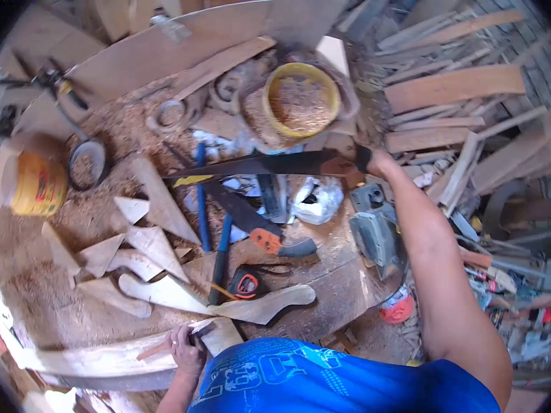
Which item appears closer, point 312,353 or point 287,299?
point 312,353

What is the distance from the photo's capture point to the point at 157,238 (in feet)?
1.383

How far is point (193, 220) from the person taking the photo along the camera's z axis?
47.5cm

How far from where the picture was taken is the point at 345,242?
546mm

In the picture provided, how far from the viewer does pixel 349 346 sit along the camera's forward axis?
115.3 cm

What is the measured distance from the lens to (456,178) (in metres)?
1.112

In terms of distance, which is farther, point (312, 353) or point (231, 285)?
point (231, 285)

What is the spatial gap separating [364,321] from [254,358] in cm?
134.9

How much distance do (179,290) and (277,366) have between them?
0.974 feet

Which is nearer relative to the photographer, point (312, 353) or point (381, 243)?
point (312, 353)

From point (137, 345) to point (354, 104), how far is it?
0.831m

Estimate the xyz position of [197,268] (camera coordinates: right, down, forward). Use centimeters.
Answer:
(-18.8, 14.7, 47.0)

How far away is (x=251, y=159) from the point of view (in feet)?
1.519

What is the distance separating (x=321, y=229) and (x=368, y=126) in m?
1.240

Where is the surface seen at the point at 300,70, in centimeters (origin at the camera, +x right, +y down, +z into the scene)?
(5.3, -30.7, 40.6)

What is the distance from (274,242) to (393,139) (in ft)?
4.309

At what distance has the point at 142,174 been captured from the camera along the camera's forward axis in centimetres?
42.1

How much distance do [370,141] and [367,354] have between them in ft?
5.869

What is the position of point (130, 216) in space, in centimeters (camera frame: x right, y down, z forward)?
(-35.1, 2.2, 42.7)

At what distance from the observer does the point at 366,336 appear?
4.393ft

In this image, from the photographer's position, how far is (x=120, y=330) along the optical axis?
0.406 meters
